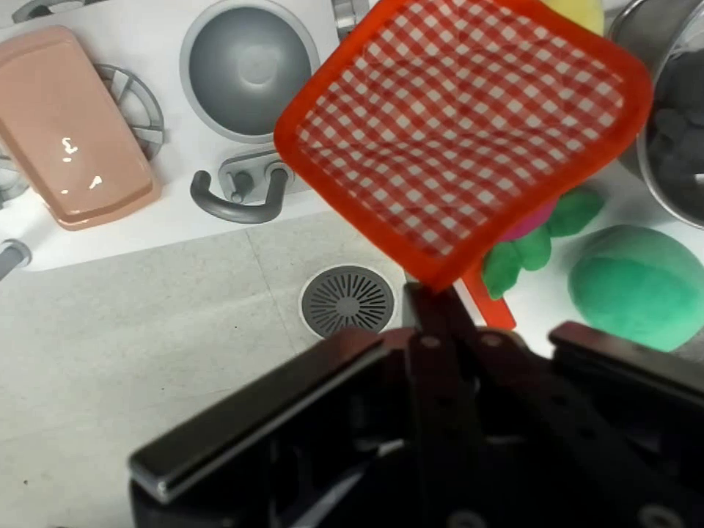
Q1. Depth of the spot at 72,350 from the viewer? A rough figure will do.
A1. 139 centimeters

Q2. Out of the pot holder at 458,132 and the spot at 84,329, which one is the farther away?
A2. The spot at 84,329

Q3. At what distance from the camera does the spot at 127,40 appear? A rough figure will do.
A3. 61 centimeters

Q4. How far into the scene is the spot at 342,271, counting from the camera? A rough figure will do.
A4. 124 centimeters

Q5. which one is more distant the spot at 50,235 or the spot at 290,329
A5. The spot at 290,329

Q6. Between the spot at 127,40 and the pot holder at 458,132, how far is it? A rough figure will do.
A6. 58 centimeters

